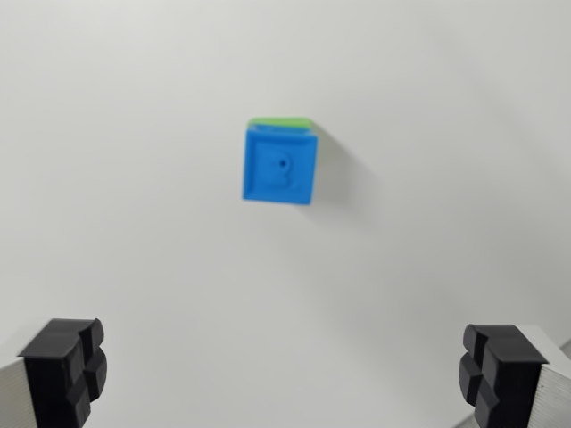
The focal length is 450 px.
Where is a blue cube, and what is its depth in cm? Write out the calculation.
Pixel: (280, 152)
Edges: (246, 160), (314, 166)
Span in the image = √((314 − 246)² + (166 − 160)²) = 68 px
Actual span ≈ 5.2 cm
Distance from the camera = focal length × actual span / span in the image = 450 × 5.2 / 68 = 34.4 cm
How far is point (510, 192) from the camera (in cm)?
45.6
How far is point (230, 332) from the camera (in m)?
0.493
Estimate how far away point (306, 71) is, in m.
0.417
